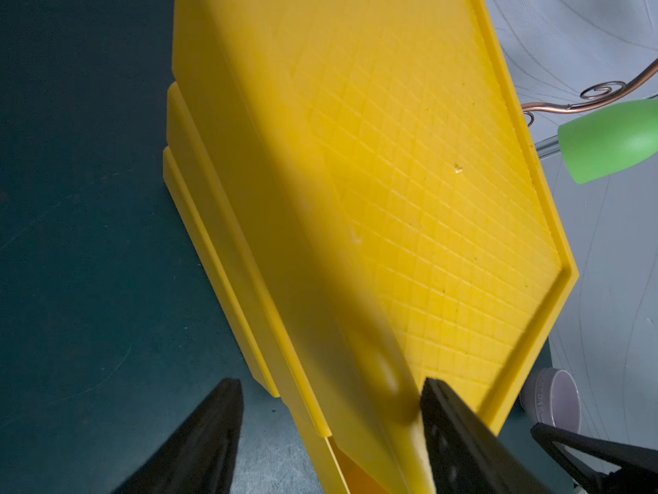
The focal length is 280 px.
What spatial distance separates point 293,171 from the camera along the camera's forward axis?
84mm

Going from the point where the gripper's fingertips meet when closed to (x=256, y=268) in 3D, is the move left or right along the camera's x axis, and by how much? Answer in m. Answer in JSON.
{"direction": "left", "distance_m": 0.041}

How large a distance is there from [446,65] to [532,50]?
1.403 feet

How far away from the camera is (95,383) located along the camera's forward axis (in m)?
0.221

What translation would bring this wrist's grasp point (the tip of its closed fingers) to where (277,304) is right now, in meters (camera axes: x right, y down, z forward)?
(-0.027, -0.022, 0.037)

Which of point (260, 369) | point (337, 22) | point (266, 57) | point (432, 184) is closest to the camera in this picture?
point (266, 57)

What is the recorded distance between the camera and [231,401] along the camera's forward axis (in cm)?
8.9

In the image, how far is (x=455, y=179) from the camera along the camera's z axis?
0.429 ft

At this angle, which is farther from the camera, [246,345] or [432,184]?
[246,345]

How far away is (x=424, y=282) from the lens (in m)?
0.112

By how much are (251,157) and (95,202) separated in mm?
218

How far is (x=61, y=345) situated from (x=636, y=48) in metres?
0.774

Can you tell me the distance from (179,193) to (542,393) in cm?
61.5

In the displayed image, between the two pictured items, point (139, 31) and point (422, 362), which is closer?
point (422, 362)

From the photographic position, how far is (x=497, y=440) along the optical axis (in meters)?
0.066

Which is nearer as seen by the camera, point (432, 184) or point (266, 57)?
point (266, 57)

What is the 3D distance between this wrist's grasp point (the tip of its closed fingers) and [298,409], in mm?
95

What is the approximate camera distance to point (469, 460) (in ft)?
0.213

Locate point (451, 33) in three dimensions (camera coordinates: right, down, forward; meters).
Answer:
(0.067, -0.109, 0.145)

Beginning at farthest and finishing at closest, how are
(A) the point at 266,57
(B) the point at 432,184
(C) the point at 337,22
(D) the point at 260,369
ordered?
1. (D) the point at 260,369
2. (B) the point at 432,184
3. (C) the point at 337,22
4. (A) the point at 266,57

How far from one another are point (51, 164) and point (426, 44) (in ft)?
0.935

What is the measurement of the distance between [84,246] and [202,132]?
0.180m

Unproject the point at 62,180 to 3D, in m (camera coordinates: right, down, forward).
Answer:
(-0.213, -0.050, 0.224)

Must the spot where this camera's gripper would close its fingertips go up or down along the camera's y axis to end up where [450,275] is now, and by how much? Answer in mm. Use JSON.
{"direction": "up", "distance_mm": 36}

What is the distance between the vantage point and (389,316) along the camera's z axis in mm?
101

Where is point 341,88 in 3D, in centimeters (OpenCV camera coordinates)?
(0.5, -5.4, 9.9)

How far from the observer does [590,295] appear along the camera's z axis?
59.2 cm
